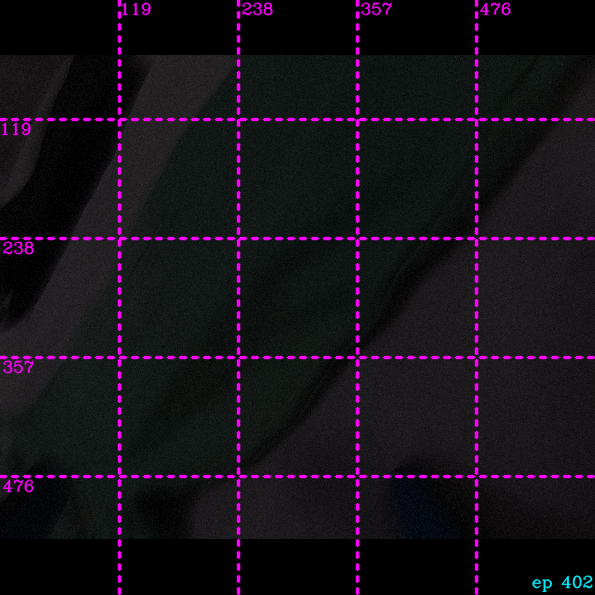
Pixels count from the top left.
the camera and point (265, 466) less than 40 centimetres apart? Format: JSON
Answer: {"answer": true}
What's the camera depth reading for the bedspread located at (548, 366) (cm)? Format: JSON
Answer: {"answer_cm": 9.1}
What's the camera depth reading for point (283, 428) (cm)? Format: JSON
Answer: {"answer_cm": 14.3}
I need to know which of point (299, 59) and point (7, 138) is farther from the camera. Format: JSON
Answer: {"answer": "point (7, 138)"}
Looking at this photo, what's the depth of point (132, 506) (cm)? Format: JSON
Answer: {"answer_cm": 17.5}
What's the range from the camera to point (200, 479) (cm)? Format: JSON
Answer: {"answer_cm": 16.3}
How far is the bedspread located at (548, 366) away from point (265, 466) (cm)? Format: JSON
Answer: {"answer_cm": 11.4}
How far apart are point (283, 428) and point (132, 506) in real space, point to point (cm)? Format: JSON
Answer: {"answer_cm": 11.0}
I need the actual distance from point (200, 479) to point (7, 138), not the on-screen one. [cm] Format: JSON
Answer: {"answer_cm": 163.3}
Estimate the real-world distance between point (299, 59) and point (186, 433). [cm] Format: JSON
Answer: {"answer_cm": 19.2}
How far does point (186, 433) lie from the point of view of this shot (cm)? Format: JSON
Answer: {"answer_cm": 18.2}
